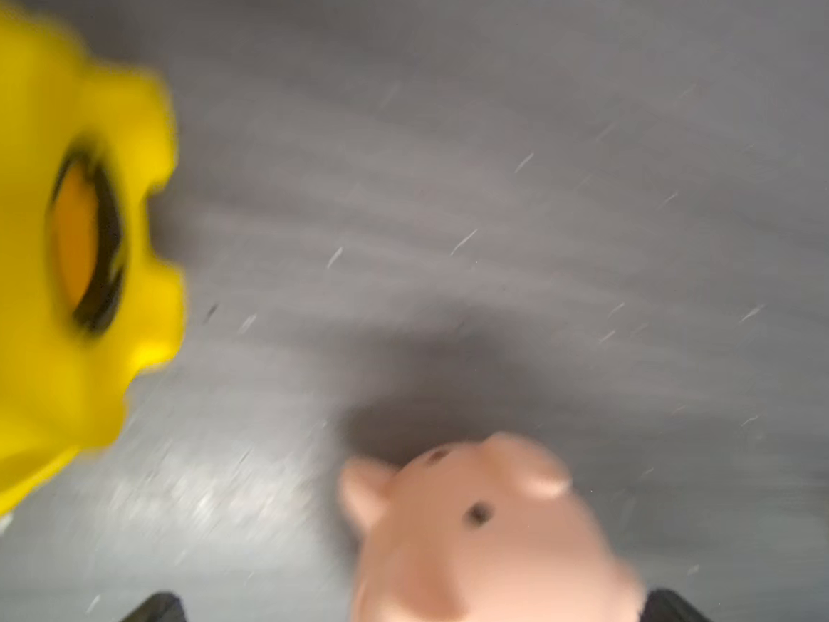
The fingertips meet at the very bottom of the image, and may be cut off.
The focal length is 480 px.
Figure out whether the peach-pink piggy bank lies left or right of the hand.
Right, as far as I can tell.
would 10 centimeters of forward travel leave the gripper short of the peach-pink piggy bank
no
